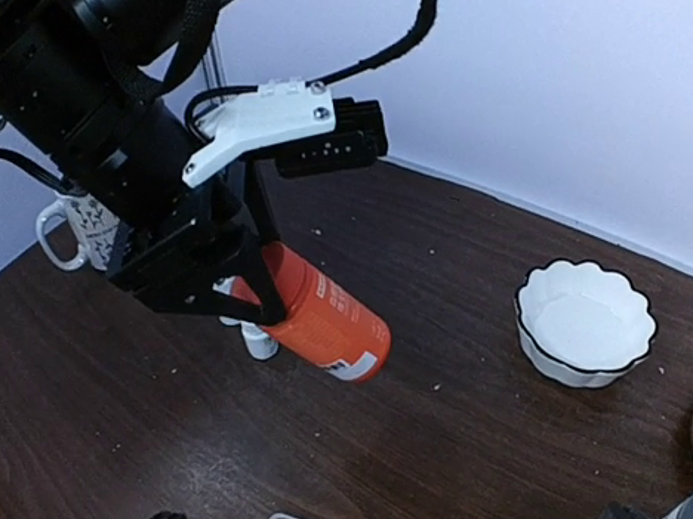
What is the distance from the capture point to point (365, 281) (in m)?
0.534

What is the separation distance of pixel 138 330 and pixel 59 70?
0.381 meters

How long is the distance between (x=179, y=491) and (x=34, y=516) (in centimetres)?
15.0

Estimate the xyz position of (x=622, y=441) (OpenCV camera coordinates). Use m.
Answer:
(0.235, 0.156, 0.366)

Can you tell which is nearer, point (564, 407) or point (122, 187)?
point (122, 187)

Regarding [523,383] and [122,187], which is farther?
[523,383]

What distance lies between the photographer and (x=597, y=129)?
518mm

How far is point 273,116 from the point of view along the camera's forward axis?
222 mm

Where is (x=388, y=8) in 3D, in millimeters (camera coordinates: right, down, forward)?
(50, -327, 597)

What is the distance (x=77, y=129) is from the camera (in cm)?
19.0

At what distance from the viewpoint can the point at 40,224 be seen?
19.85 inches

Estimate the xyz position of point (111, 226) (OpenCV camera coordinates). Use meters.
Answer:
(-0.270, -0.039, 0.536)

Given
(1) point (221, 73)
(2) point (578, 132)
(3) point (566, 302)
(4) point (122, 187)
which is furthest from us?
(1) point (221, 73)

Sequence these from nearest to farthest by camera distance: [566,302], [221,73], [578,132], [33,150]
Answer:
[566,302] → [578,132] → [33,150] → [221,73]

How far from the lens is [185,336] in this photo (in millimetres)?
498

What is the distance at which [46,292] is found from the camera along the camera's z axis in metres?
0.565

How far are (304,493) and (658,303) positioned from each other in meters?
0.413

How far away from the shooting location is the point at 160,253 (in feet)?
0.716

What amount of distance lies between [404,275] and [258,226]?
263 millimetres

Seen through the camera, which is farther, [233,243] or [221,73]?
[221,73]

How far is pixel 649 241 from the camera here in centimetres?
54.3

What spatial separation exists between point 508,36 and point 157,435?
0.560 m

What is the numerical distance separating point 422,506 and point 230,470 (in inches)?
6.30
